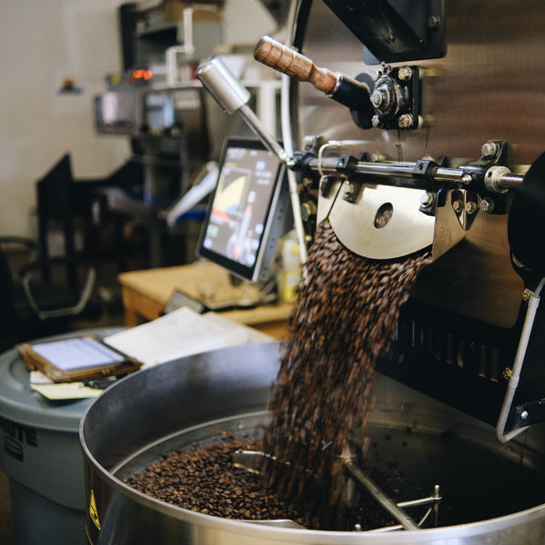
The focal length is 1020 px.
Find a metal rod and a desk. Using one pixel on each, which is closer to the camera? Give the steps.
Metal rod: pixel (408, 172), depth ~ 134.6 cm
Desk: pixel (196, 285), depth ~ 278.9 cm
Comparison: 134.6 < 278.9
Answer: metal rod
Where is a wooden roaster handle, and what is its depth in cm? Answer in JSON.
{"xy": [294, 64], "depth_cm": 139.1}
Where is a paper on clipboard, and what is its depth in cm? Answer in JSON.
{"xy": [180, 336], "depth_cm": 204.0}
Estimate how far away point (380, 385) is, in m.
1.697
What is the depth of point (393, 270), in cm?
137.7
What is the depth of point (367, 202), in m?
1.459
